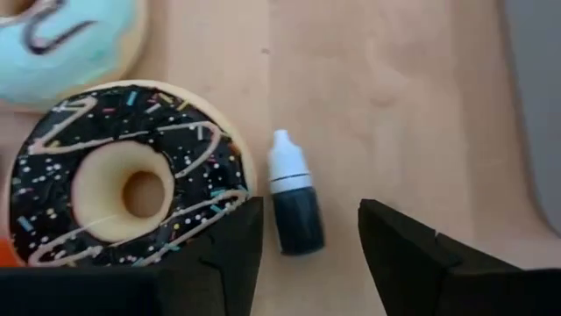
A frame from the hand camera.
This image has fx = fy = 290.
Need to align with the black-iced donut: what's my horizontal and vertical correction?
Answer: Left: 0.061 m, up: 0.037 m.
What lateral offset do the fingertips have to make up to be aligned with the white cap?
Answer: Left: 0.008 m.
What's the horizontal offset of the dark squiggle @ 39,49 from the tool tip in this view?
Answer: Left: 0.091 m.
